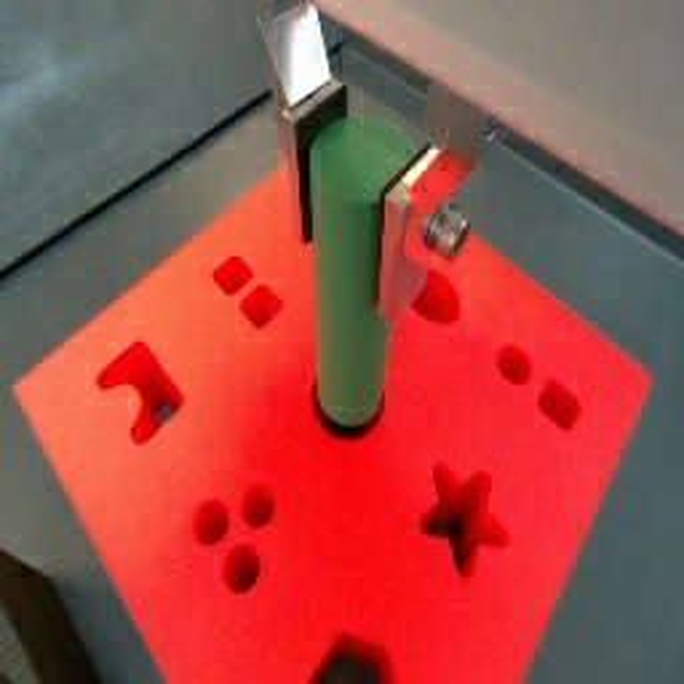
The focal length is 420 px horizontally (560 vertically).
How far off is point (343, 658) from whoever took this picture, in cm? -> 17.6cm.
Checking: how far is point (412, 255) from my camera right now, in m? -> 0.117m.
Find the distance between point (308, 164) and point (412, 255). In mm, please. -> 42mm.
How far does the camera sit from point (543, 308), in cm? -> 22.9cm.
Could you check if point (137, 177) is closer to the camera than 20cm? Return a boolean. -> False
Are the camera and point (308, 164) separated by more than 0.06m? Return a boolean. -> True
